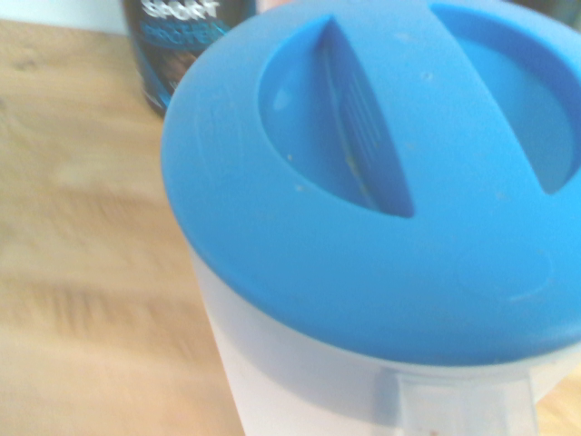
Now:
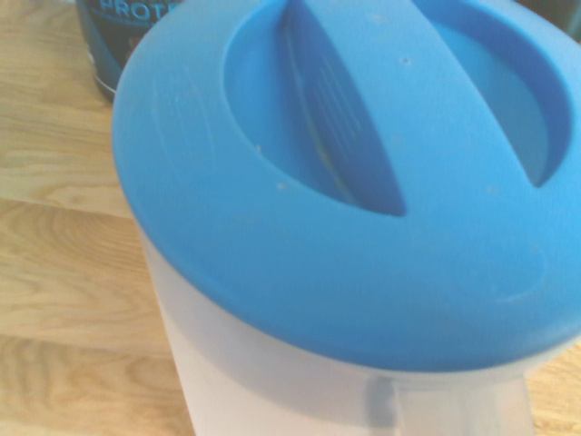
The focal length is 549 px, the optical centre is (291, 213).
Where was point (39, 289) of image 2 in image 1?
[90, 257]
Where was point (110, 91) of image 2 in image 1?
[155, 105]
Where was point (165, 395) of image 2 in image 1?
[182, 340]
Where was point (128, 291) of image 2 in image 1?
[159, 260]
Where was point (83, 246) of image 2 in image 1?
[126, 226]
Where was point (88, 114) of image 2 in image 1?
[138, 125]
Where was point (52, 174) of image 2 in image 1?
[106, 171]
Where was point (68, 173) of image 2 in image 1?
[119, 170]
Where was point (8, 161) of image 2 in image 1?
[73, 160]
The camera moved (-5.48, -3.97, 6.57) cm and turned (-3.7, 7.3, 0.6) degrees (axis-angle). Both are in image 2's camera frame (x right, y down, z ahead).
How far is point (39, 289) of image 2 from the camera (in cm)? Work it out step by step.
In image 1: (90, 257)
Lens distortion: small
Corrected for the turn = (90, 257) rotated by (3.7, -7.3, -0.6) degrees = (7, 226)
Disparity in y = 226 - 289 = -63 px
Pixels from centre = 226 - 213 = 13 px
Depth = (focal length * move down - pixels from centre * move ahead) / disparity = (549 * (-3.97) - 13 * 6.57) / (-63) = (-2179.53 - 85.41) / (-63) = -2264.94 / (-63) = 36.0 cm
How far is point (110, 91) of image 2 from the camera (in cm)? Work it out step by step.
In image 1: (155, 105)
Lens distortion: small
Corrected for the turn = (155, 105) rotated by (3.7, -7.3, -0.6) degrees = (74, 64)
Disparity in x = 74 - 110 = -36 px
Pixels from centre = 74 - 291 = -217 px
Depth = (focal length * move right - pixels from centre * move ahead) / disparity = (549 * (-5.48) - (-217) * 6.57) / (-36) = (-3008.52 - (-1425.69)) / (-36) = -1582.83 / (-36) = 44.0 cm
